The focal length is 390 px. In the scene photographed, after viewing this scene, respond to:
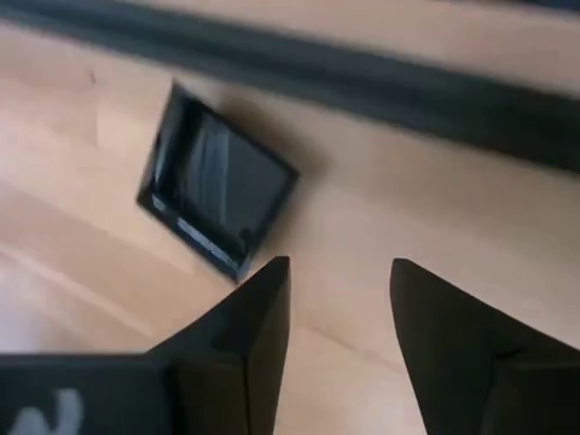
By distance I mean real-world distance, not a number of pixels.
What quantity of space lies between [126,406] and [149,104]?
0.171 m

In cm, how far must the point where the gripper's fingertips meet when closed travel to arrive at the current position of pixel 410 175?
5.3

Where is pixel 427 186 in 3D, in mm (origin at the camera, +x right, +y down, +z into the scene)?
(49, -11, 138)

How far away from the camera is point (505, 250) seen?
0.433 feet

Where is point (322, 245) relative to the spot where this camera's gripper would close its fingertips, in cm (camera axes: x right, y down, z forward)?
(-0.1, -0.7, 5.6)

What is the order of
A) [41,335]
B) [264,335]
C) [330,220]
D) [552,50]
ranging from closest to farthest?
[264,335] < [552,50] < [330,220] < [41,335]

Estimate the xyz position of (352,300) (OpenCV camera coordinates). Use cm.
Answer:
(2.7, 3.5, 16.7)

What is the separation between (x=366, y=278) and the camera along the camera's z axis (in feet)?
0.526

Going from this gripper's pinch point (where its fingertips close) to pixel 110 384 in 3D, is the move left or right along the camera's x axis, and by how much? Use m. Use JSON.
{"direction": "left", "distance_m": 0.030}

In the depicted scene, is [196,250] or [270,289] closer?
[270,289]

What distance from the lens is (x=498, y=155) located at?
0.382 ft

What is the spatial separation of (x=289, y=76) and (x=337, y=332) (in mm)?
110

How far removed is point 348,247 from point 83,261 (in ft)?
0.572

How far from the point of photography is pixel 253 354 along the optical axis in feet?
0.200

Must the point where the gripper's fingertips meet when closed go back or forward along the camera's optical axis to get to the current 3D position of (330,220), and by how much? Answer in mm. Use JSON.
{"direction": "forward", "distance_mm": 51}

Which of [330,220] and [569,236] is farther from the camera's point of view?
[330,220]

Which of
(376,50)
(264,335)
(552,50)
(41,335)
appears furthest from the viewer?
(41,335)

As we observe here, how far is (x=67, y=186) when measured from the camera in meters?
0.230

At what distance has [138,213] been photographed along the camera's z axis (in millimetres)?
210

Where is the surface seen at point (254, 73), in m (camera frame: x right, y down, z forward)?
(-0.013, -0.052, 0.141)

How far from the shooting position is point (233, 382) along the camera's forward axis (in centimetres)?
5.2

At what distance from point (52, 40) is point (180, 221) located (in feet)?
0.369

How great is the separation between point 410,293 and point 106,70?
0.174m

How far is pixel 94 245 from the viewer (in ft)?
0.773

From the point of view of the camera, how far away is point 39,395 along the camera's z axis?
35mm

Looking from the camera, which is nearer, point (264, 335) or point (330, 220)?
point (264, 335)

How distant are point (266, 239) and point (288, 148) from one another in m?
0.044
